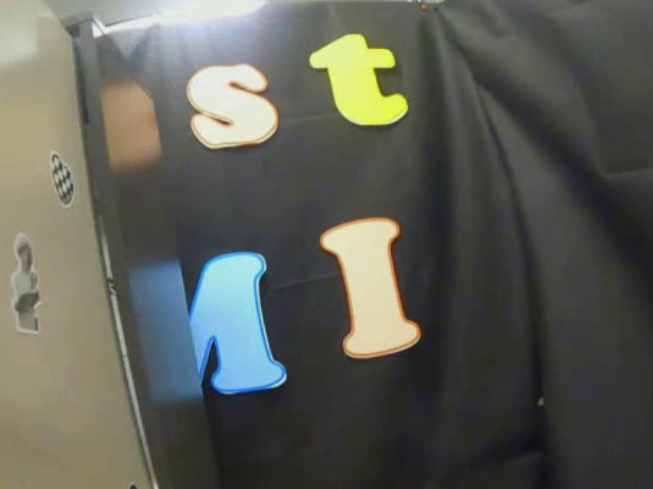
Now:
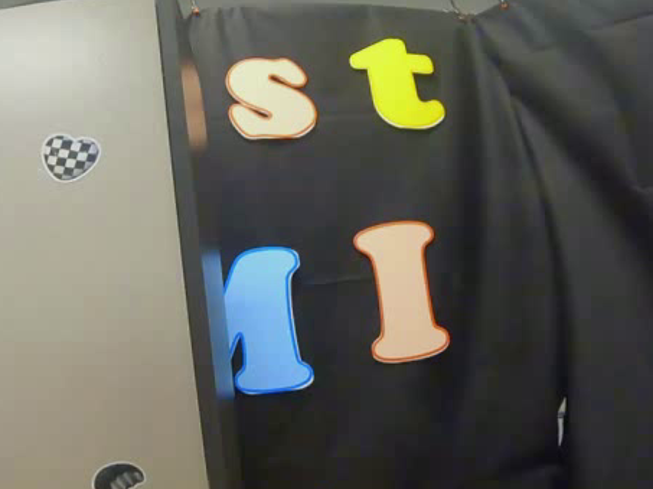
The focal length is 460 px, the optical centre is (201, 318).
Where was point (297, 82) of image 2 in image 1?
[257, 87]
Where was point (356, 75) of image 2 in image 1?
[317, 75]
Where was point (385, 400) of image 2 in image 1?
[359, 394]
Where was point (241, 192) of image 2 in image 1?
[206, 201]
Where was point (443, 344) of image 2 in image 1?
[414, 337]
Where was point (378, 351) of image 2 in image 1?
[349, 347]
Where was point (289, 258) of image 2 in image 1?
[255, 262]
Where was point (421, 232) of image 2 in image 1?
[388, 229]
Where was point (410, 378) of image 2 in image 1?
[383, 372]
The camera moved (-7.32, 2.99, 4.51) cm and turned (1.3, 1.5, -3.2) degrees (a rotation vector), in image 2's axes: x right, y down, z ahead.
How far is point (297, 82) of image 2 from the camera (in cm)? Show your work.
Match in image 1: (257, 87)
Lens distortion: too large to triangulate
Estimated depth ≈ 83.5 cm
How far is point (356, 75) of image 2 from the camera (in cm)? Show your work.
Match in image 1: (317, 75)
Lens distortion: too large to triangulate
Estimated depth ≈ 83.5 cm
